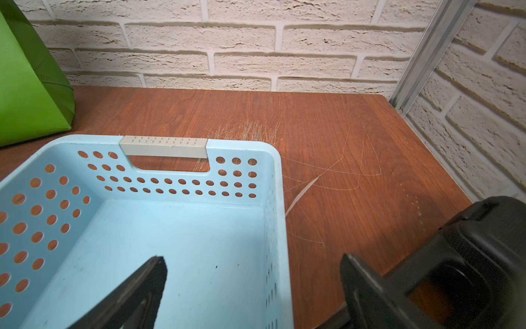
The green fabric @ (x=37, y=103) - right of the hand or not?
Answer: no
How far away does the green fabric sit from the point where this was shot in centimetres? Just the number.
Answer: 26.6
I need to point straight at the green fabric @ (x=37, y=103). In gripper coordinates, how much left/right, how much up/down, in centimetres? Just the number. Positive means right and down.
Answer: -31.6, -3.9
